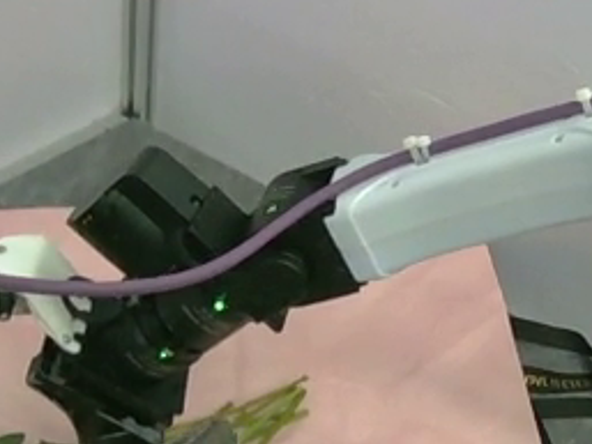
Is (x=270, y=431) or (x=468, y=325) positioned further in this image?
(x=468, y=325)

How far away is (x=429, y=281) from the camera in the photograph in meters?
0.946

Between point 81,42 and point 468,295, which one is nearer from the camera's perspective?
point 468,295

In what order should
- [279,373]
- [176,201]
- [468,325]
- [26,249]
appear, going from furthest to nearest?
[468,325] → [279,373] → [26,249] → [176,201]

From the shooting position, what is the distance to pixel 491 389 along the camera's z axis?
82.6 centimetres

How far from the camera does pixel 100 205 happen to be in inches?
21.33

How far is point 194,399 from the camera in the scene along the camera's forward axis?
79.6cm

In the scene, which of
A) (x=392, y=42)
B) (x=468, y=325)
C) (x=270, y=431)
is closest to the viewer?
(x=270, y=431)

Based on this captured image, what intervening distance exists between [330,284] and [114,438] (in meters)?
0.203

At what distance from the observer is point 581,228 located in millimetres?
913

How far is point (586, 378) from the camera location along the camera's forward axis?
874 mm

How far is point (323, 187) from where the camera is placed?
52.2 centimetres

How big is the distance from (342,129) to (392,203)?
0.545 m

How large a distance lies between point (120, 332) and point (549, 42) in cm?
50.3

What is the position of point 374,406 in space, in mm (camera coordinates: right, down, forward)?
(71, 168, 813)

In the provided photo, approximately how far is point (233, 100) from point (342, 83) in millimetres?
153

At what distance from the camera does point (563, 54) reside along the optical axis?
0.847 m

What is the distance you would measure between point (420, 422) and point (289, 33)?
453mm

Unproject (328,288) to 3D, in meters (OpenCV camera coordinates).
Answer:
(0.020, 0.039, 0.532)

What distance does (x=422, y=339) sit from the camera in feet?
2.903

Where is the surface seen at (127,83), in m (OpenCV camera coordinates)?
(-0.194, -0.161, 1.156)

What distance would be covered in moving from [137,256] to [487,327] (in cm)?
44.4
